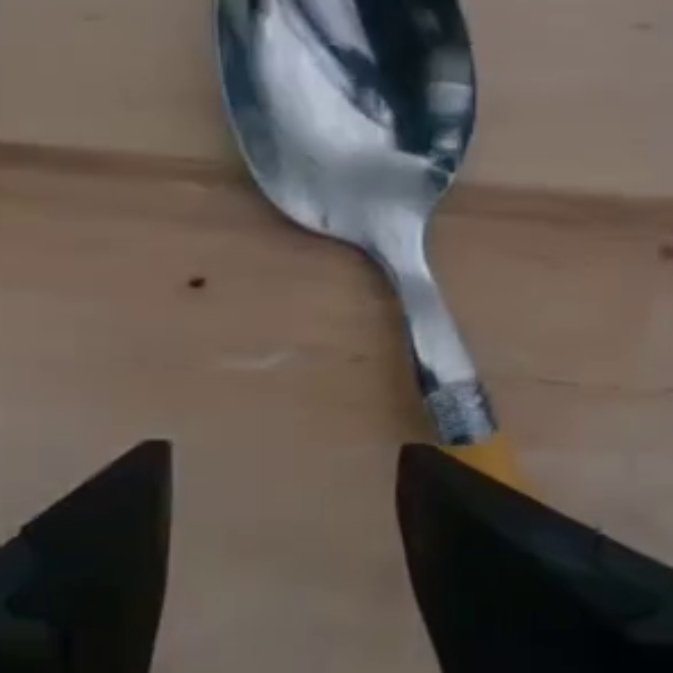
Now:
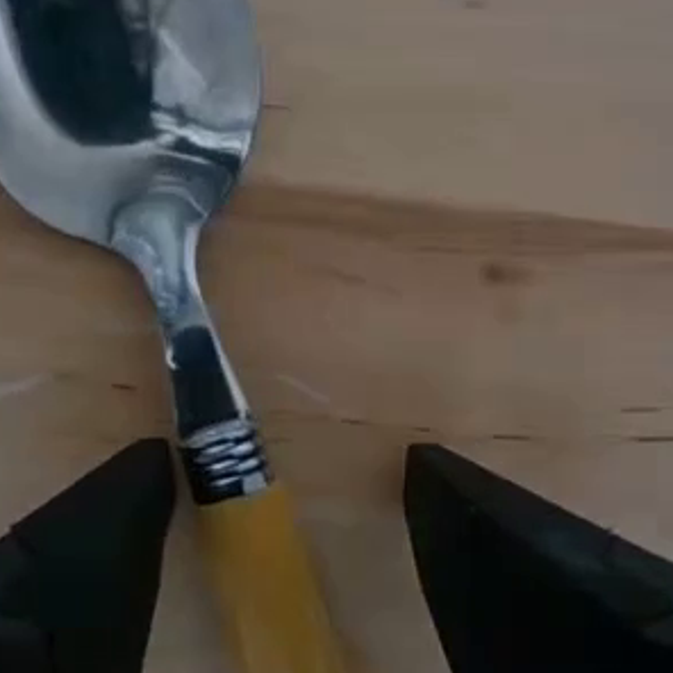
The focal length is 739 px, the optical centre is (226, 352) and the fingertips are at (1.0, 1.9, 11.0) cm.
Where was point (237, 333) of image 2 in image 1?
[460, 310]
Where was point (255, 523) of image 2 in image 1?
[485, 461]
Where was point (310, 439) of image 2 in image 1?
[520, 397]
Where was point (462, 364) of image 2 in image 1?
[644, 330]
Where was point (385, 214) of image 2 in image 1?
[573, 207]
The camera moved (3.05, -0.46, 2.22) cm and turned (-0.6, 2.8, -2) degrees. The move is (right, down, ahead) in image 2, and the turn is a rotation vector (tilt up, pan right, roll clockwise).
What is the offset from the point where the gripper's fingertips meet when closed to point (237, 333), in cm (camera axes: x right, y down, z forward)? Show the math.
Same point in image 1: (460, 310)
Lens distortion: small
Corrected for the turn = (460, 310) rotated by (0.6, -2.8, 2) degrees = (422, 310)
Parallax in x = 422 - 237 = 185 px
Pixels from centre = 422 - 226 = 196 px
Depth = (focal length × move right - pixels from centre × move ahead) / parallax = (739 × 3.05 - 196 × 2.22) / 185 = (2253.95 - 435.12) / 185 = 1818.83 / 185 = 9.8 cm
Right of the camera = (x - centre x) × depth / focal length = (237 - 226) × 9.8 / 739 = 0.1 cm
Down from the camera = (y - centre y) × depth / focal length = (333 - 352) × 9.8 / 739 = -0.3 cm
From the fingertips = (right, down, depth) - fingertips = (0.1, -0.3, 9.8) - (1.0, 1.9, 11.0) = (-0.9, -2.2, -1.2) cm
Would the fingertips close on that exact spot? no
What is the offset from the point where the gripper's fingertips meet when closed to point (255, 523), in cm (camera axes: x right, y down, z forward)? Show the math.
Same point in image 1: (485, 461)
Lens distortion: small
Corrected for the turn = (485, 461) rotated by (0.6, -2.8, 2) degrees = (441, 460)
Parallax in x = 441 - 255 = 186 px
Pixels from centre = 441 - 226 = 215 px
Depth = (focal length × move right - pixels from centre × move ahead) / parallax = (739 × 3.05 - 215 × 2.22) / 186 = (2253.95 - 477.3) / 186 = 1776.65 / 186 = 9.6 cm
Right of the camera = (x - centre x) × depth / focal length = (255 - 226) × 9.6 / 739 = 0.4 cm
Down from the camera = (y - centre y) × depth / focal length = (523 - 352) × 9.6 / 739 = 2.2 cm
From the fingertips = (right, down, depth) - fingertips = (0.4, 2.2, 9.6) - (1.0, 1.9, 11.0) = (-0.6, 0.3, -1.4) cm
Would the fingertips close on that exact spot? yes
